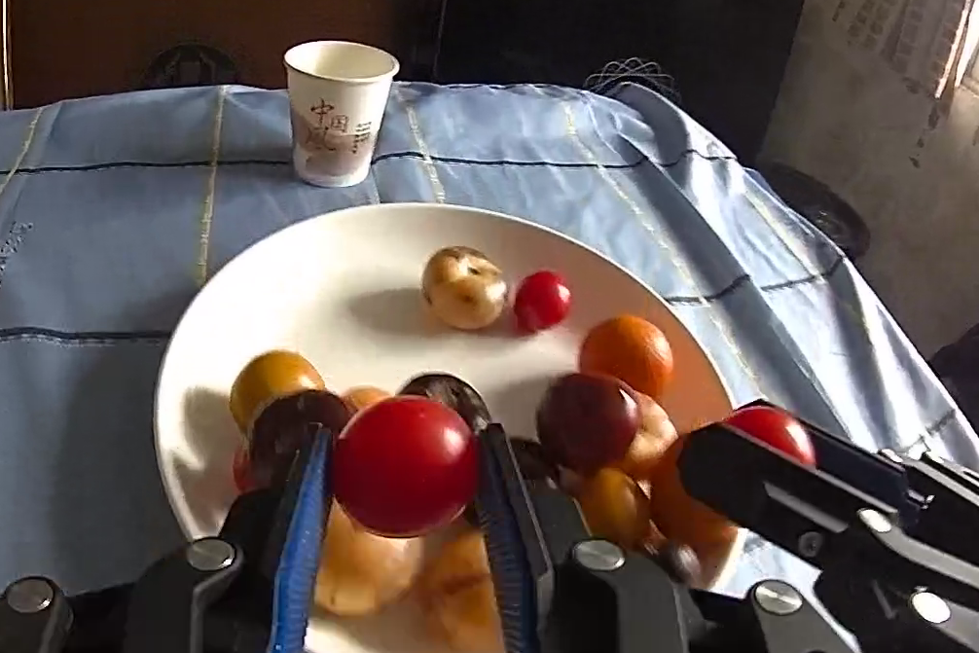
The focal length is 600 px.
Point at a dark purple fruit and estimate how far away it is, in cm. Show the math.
Position in the image: (283, 425)
Endpoints: (249, 465), (331, 393)
Size in the image = sqrt((331 - 249)^2 + (465 - 393)^2) = 109 px
Physical size: about 3.6 cm
Distance = focal length * physical size / size in the image = 600 * 3.6 / 109 = 19.8 cm
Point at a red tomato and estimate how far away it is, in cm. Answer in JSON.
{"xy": [402, 464], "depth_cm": 11.3}
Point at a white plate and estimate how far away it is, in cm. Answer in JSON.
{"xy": [332, 289], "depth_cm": 30.2}
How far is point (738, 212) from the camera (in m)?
0.46
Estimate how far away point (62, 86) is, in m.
1.00
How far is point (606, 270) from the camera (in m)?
0.32
